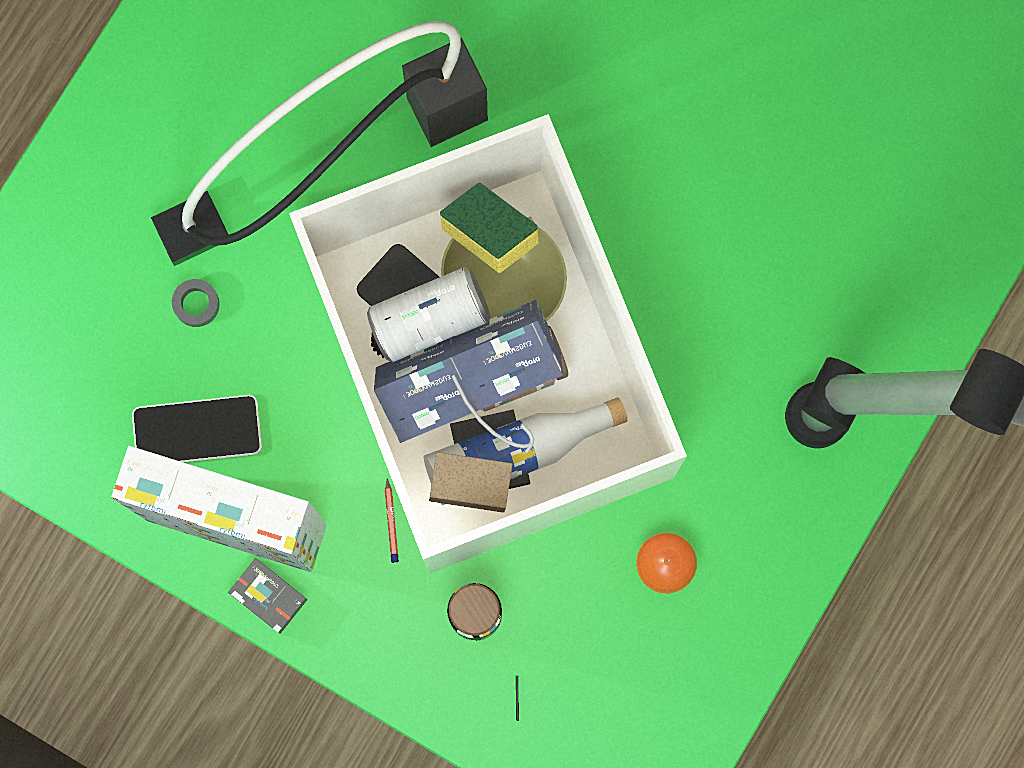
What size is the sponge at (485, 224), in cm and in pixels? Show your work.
Physical span ≈ 10.0 cm
Opposite edges: (455, 201), (523, 253)
Apparent span = √((523 - 455)² + (253 - 201)²) = 86 px
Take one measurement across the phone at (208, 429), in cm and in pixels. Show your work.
Physical span ≈ 14.3 cm
Opposite edges: (134, 437), (259, 424)
Apparent span = √((259 - 134)² + (437 - 424)²) = 126 px
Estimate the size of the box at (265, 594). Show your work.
Physical span ≈ 7.6 cm
Opposite edges: (241, 575), (293, 616)
Apparent span = √((293 - 241)² + (616 - 575)²) = 66 px
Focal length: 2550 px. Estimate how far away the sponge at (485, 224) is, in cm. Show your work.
Distance = focal length · physical span / apparent span = 2550 · 10.0 / 86 = 296.5 cm
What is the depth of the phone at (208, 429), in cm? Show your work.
Distance = focal length · physical span / apparent span = 2550 · 14.3 / 126 = 289.4 cm
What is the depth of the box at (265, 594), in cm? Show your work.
Distance = focal length · physical span / apparent span = 2550 · 7.6 / 66 = 293.6 cm
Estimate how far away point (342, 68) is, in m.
2.70
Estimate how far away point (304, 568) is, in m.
2.86
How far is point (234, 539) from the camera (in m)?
2.70
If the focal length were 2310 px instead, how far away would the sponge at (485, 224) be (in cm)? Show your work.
Distance = focal length · physical span / apparent span = 2310 · 10.0 / 86 = 268.6 cm
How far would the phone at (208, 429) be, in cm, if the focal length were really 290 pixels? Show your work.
Distance = focal length · physical span / apparent span = 290 · 14.3 / 126 = 32.9 cm
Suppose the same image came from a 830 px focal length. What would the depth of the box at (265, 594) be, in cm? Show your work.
Distance = focal length · physical span / apparent span = 830 · 7.6 / 66 = 95.6 cm
